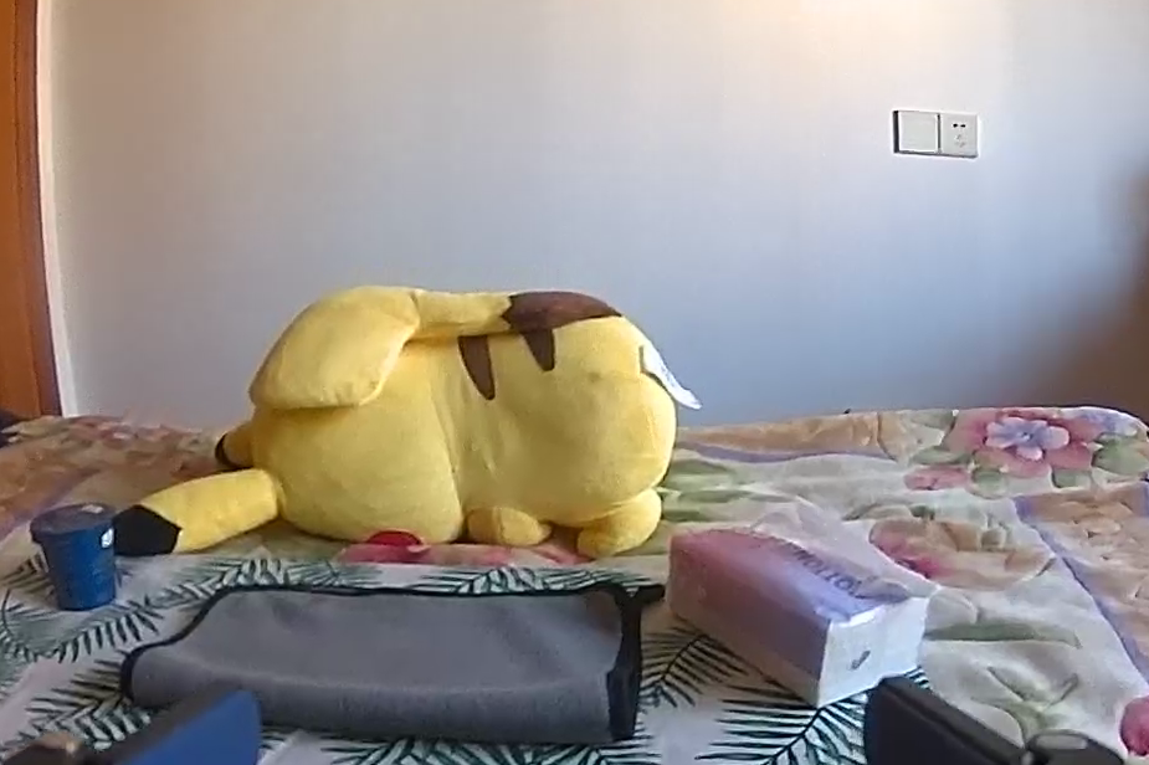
Operator: Exchanging the pink tissue pack with the yellow plush toy, does the pink tissue pack travel toward the image's left or right side?
A) left
B) right
Robot: A) left
Operator: Suppose a laser rangefinder on the camera measures both. Which reflection returns sooner, the pink tissue pack or the yellow plush toy?
A) the pink tissue pack
B) the yellow plush toy
Robot: A) the pink tissue pack
Operator: A puck slides from the blue cup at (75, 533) horizontally toward the right border of the image. Will it go over the image's central vertical line?
A) yes
B) no
Robot: A) yes
Operator: Suppose the blue cup is to be moved into the yellow plush toy's column of the photo. Is the needed shift toward the right?
A) no
B) yes
Robot: B) yes
Operator: Which of the yellow plush toy or the pink tissue pack would a ball rolled straight from the camera at constant speed take longer to hit, if aimed at each in turn?
A) the pink tissue pack
B) the yellow plush toy
Robot: B) the yellow plush toy
